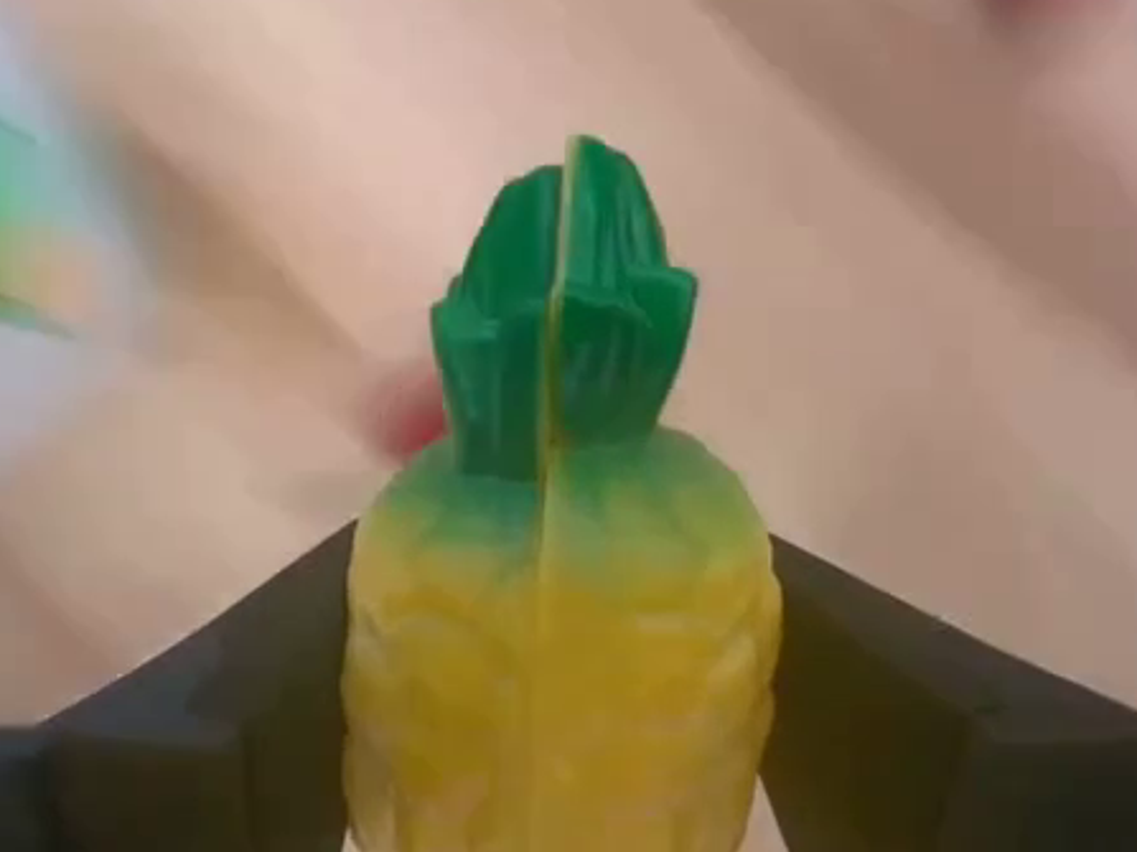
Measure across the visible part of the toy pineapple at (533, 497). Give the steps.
Actual size ≈ 3.6 cm
Edges: (382, 497), (746, 497)
Size in the image = 746 − 382 = 364 px
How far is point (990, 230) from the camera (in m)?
0.170
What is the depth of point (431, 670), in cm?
7.1
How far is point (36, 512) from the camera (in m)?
0.250
